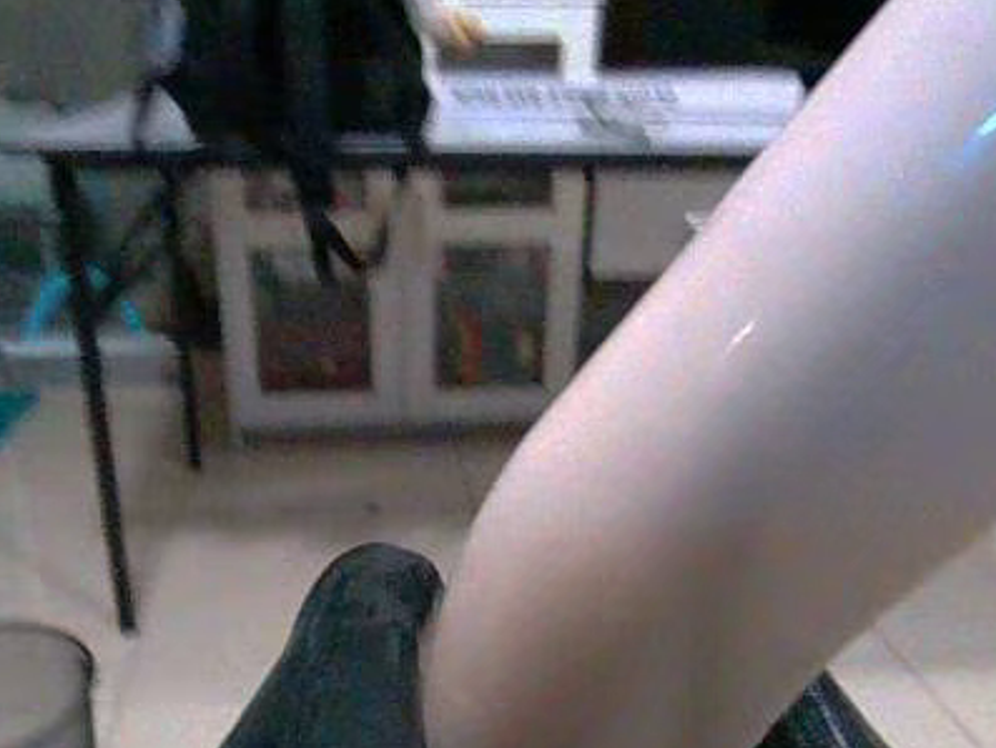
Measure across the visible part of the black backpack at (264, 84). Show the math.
True size ≈ 25.9 cm
Edge pixels: (172, 97), (421, 64)
Size in pixels = √((421 - 172)² + (97 - 64)²) = 251 px
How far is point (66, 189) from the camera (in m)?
1.083
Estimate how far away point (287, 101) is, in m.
0.990
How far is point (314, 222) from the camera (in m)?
1.024
